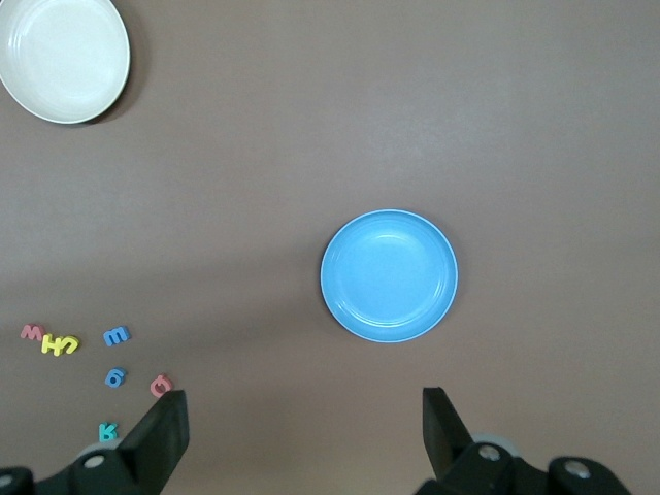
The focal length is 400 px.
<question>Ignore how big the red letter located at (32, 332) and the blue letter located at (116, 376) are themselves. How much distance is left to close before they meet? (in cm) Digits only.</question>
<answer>11.8</answer>
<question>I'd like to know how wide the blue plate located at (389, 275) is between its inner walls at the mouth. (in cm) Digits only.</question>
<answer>18.6</answer>
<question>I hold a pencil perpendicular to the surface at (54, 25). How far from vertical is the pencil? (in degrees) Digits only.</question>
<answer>1</answer>
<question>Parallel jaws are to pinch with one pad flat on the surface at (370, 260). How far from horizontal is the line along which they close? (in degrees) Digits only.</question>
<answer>89</answer>
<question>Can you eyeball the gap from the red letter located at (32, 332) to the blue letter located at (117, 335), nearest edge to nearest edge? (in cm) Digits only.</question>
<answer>10.0</answer>
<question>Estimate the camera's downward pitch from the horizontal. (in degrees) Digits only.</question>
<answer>81</answer>
